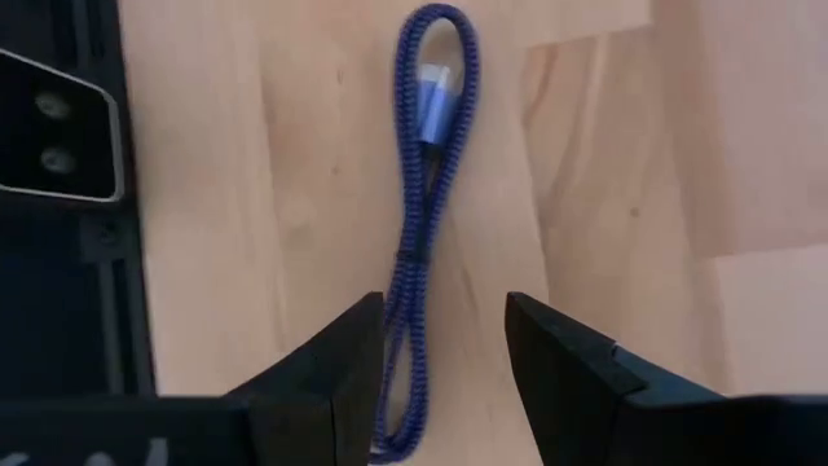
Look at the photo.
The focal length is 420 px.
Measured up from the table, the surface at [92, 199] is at 2 cm.
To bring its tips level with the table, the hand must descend 3 cm.
